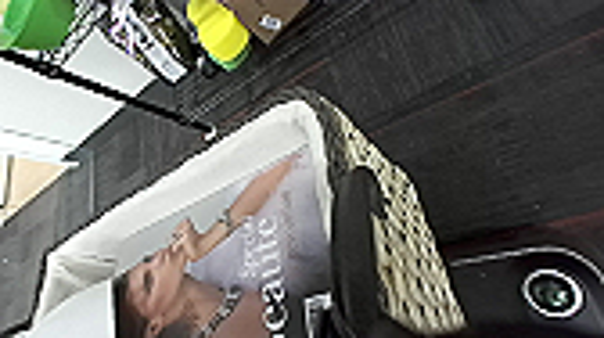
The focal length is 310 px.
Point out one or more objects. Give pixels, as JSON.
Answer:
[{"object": "basket", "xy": [408, 271]}]

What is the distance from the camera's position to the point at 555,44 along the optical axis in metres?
0.65

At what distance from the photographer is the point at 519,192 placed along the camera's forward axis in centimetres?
64.0

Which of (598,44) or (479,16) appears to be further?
(479,16)

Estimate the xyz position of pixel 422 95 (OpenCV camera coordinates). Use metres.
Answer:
(0.325, -0.193, 0.788)

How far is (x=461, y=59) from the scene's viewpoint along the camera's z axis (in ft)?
2.46

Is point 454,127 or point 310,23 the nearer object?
point 454,127

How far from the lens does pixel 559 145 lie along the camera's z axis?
61.8cm

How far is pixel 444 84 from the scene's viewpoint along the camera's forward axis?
0.76 m

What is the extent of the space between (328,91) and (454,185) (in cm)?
44.3

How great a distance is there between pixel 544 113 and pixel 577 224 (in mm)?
228

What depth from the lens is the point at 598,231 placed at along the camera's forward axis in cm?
56.2

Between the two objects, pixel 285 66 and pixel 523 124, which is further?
pixel 285 66

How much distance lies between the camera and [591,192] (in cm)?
57.9

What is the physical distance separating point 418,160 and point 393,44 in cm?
33.0

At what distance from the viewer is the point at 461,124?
0.72 meters

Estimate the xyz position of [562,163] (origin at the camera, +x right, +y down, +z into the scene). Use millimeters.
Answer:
(528, -16, 610)

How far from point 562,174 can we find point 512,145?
0.10m
